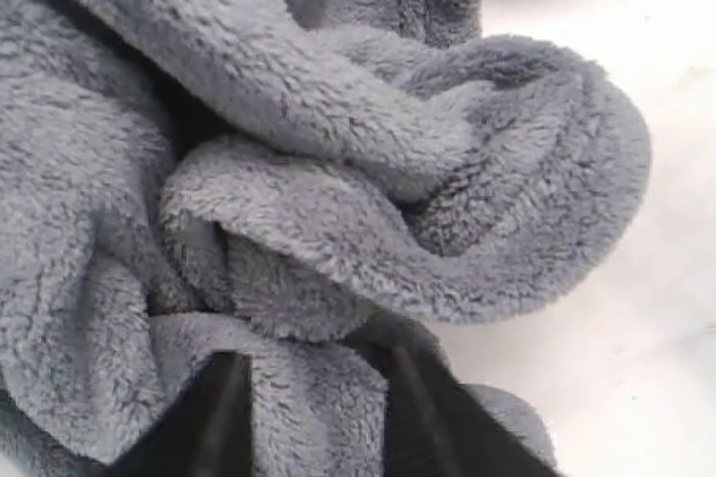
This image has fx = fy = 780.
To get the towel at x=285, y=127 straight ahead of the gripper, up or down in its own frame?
up
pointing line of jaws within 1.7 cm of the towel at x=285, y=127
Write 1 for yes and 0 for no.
0
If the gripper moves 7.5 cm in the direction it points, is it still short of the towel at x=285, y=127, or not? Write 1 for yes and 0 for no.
0
